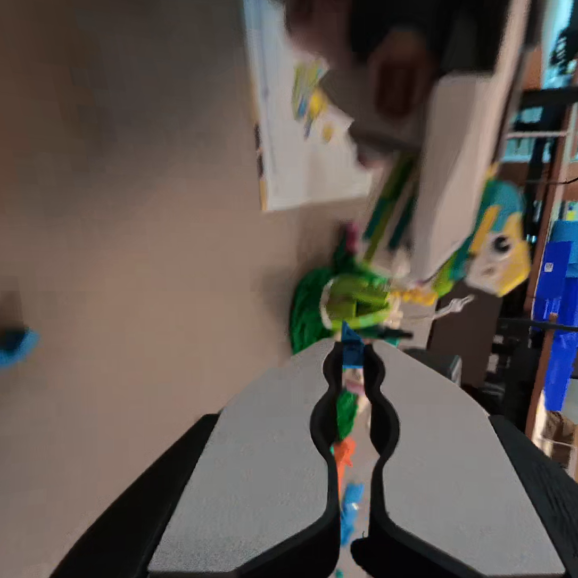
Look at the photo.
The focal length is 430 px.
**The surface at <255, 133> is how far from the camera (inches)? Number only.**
8.6

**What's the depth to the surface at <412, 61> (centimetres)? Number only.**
13.3

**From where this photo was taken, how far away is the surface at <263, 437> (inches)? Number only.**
3.4

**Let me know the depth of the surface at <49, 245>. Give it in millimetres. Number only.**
144

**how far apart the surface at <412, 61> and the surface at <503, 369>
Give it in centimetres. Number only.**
203.2

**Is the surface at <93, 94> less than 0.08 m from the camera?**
No.

